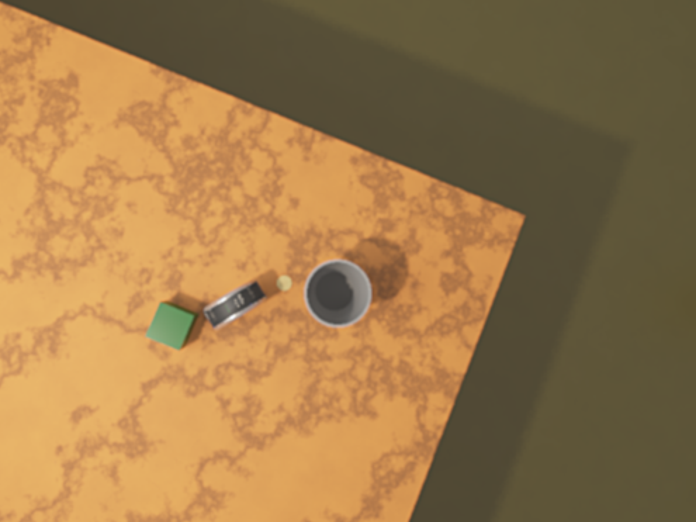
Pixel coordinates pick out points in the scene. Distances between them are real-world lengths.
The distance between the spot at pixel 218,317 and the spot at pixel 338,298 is 7.1 inches.
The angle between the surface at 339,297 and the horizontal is 1°.
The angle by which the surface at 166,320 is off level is 0°.
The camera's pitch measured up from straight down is 3°.
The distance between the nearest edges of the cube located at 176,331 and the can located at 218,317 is 0.5 inches.
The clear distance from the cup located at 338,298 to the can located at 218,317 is 2.4 inches.
